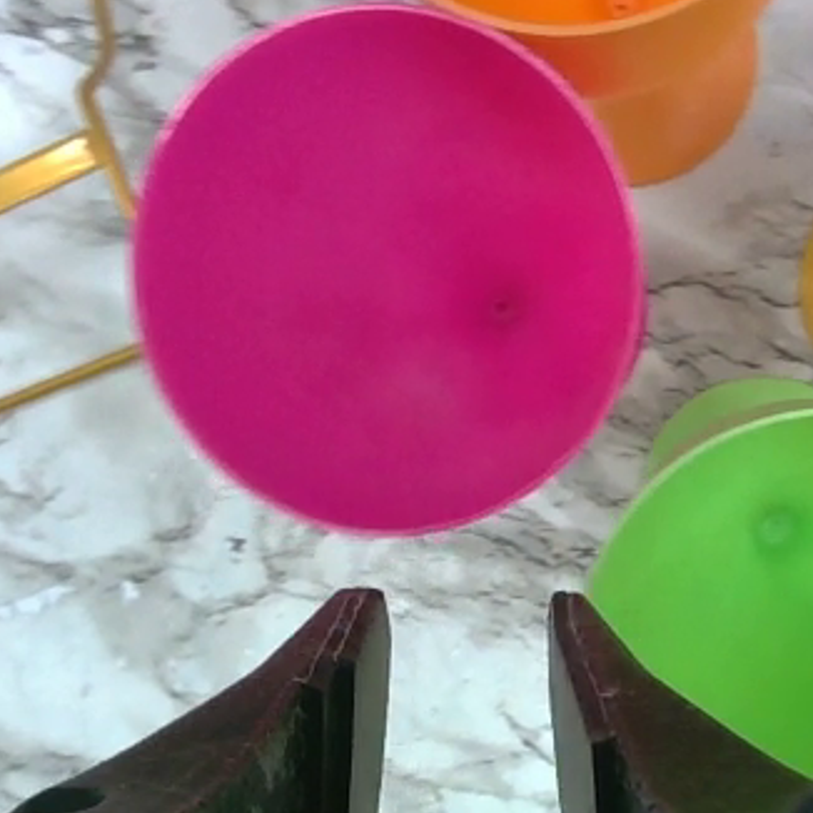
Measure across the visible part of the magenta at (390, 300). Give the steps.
True span ≈ 8.3 cm
Edges: (337, 8), (432, 531)
Apparent span = √((432 − 337)² + (531 − 8)²) = 532 px
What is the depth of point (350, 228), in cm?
21.4
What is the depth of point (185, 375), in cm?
16.7
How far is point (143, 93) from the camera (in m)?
0.327
